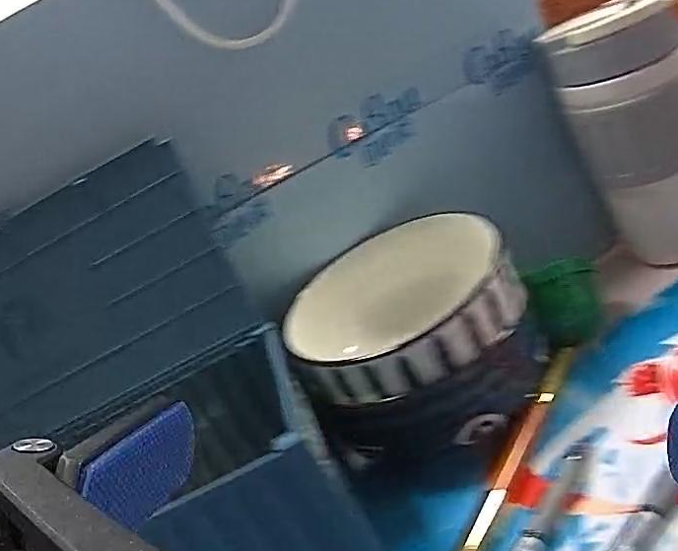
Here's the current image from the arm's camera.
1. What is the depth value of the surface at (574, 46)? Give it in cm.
35.2
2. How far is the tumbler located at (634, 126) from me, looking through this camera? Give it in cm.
35.4
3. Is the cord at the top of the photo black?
No, it's whitish.
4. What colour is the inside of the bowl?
Cream or off-white
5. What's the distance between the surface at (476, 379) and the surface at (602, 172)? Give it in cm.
15.6
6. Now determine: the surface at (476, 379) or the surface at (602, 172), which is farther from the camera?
surface at (602, 172)
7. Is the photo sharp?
No, it is rather blurry and soft.
